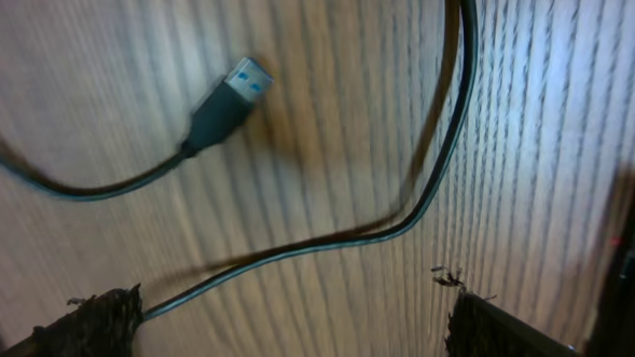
Q1. the move, not forward, that aims the claw at the black plug located at (222, 112)?
A1. Left: 29 mm; up: 39 mm

Q2. Please tell me the depth of the black plug located at (222, 112) as seen from the camera.
A2. Around 133 mm

